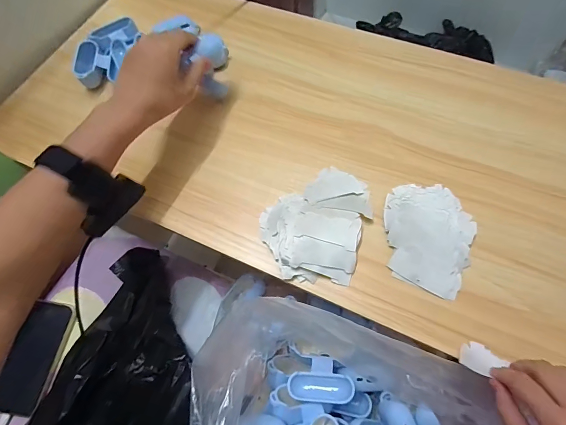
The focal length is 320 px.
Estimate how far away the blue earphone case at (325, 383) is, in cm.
32.8
